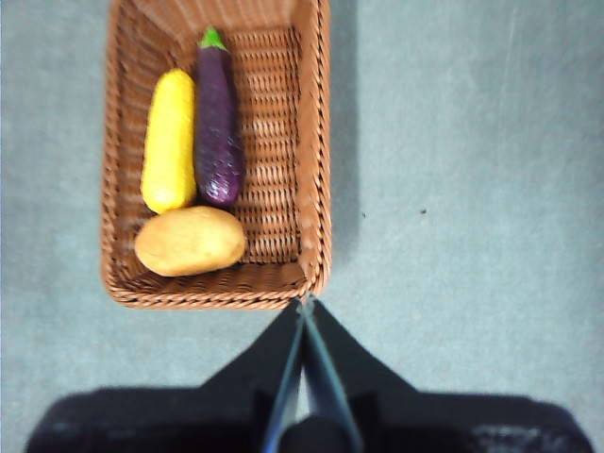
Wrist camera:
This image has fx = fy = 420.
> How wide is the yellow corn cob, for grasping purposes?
4.2 centimeters.
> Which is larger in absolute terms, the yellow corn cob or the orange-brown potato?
The yellow corn cob.
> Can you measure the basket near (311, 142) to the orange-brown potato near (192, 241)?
12.3 centimeters.
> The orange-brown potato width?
5.5 centimeters.
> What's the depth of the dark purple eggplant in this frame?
36.8 centimeters.
